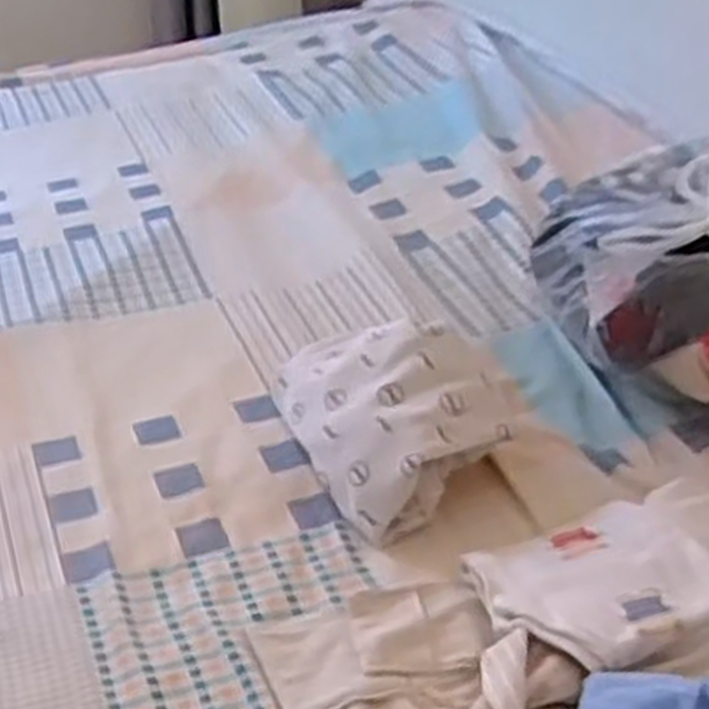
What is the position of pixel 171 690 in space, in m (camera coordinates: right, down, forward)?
(-0.116, 0.214, 0.691)

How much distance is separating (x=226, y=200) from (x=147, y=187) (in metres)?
0.112

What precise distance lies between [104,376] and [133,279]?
0.181m

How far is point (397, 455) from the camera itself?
818 millimetres

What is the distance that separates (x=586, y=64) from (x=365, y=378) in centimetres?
83.1

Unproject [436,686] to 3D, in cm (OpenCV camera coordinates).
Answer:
(5.1, 20.5, 68.6)

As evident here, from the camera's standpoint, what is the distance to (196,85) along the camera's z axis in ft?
5.507

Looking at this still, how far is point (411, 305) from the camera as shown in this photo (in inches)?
43.28

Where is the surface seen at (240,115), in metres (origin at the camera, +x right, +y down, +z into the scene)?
(-0.157, -0.313, 1.565)

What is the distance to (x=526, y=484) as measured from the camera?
879mm

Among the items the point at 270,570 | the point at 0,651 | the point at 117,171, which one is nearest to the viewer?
the point at 0,651

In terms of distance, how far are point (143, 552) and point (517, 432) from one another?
30.5cm

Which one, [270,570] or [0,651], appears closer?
[0,651]

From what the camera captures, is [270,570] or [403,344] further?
[403,344]

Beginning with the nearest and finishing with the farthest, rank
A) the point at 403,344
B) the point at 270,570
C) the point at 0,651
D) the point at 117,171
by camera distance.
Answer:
the point at 0,651
the point at 270,570
the point at 403,344
the point at 117,171

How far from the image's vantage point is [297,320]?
1.104 metres

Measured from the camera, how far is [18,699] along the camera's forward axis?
27.00 inches

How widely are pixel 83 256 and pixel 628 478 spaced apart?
641 millimetres

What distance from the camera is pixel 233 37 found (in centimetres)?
184.6

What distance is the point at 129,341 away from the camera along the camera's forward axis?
1.078 metres

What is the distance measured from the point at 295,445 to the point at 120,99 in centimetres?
88.3

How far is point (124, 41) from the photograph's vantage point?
2439 mm
